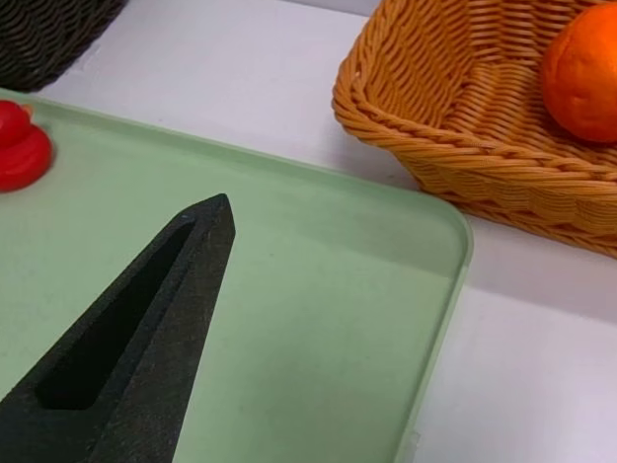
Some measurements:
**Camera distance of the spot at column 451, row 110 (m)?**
Around 0.396m.

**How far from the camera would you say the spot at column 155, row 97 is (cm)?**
That's 45.7cm.

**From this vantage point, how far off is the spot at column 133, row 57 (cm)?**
48.7cm.

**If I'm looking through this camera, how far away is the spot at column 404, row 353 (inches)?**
12.2in or so.

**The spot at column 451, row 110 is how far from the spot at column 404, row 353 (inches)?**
Roughly 6.6in.

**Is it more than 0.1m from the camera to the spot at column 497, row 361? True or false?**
True.

